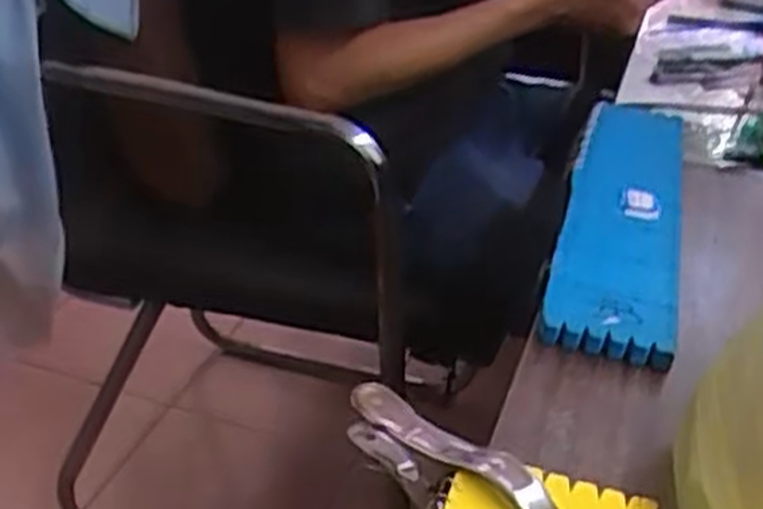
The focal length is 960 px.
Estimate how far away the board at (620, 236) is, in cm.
62.2
